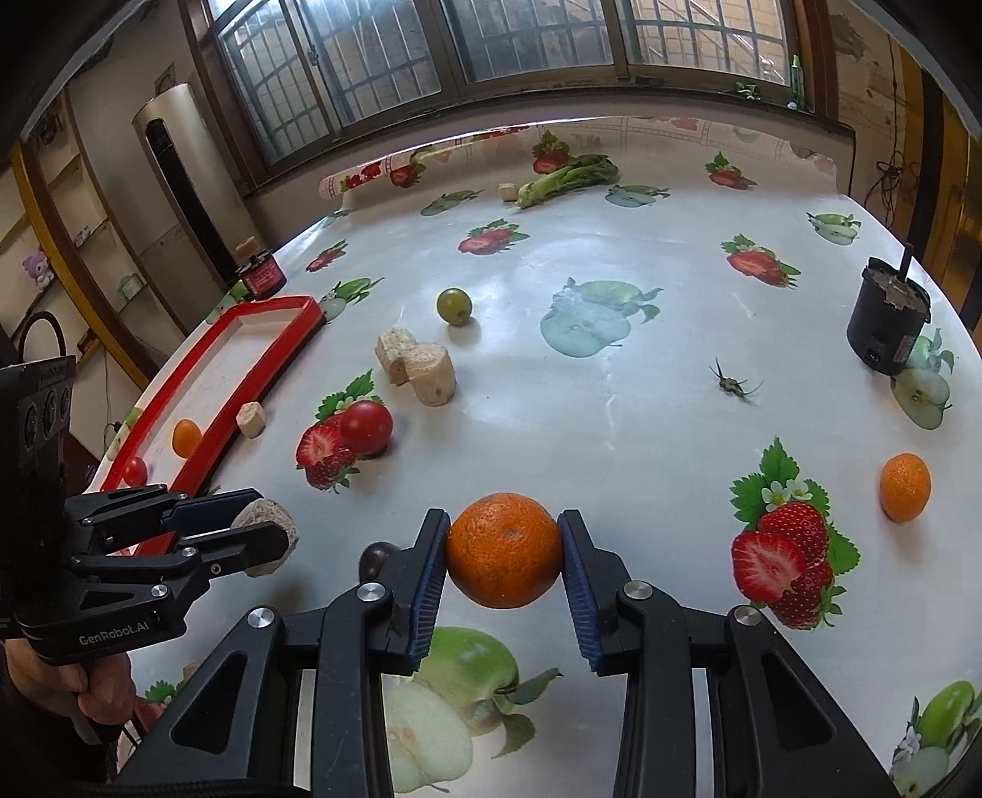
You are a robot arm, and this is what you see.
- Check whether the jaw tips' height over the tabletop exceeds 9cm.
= no
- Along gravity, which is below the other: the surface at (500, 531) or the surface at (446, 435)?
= surface at (446, 435)
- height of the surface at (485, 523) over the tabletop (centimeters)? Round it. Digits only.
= 6
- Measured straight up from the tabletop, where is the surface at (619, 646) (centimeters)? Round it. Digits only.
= 8
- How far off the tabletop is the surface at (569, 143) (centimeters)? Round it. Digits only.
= 4
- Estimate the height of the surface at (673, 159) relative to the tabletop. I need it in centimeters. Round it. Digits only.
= 2
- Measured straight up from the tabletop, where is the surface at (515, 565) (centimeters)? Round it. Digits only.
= 6
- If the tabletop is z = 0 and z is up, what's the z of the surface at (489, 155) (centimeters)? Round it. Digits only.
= 4
